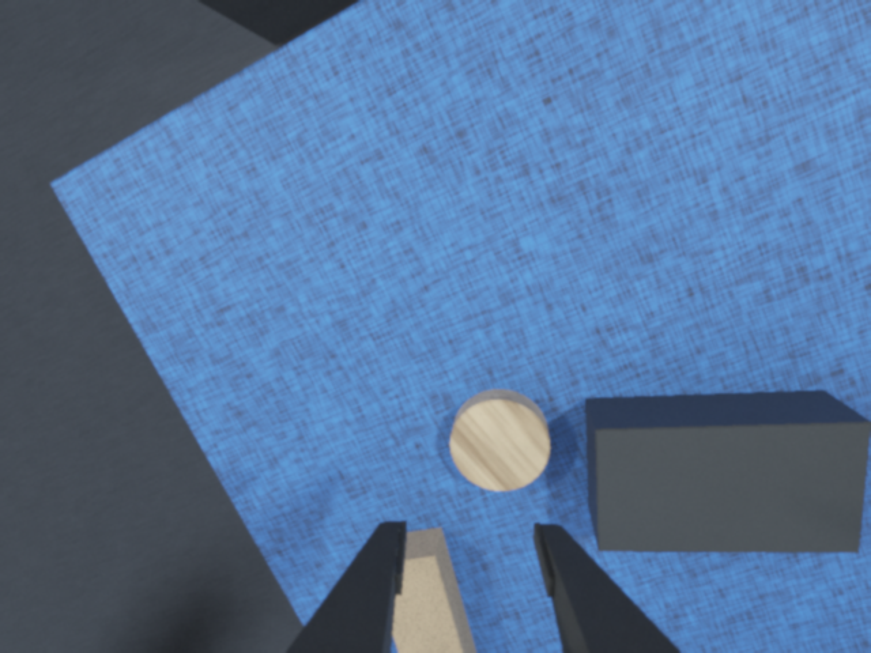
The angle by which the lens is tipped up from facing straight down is 16°.
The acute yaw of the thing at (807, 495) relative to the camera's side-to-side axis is 5°.
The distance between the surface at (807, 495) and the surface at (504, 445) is 15.8 cm.
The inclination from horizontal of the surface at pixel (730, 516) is 0°.
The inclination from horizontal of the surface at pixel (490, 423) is 0°.
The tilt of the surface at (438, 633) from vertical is 90°.
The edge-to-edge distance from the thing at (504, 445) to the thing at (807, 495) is 2.3 cm.
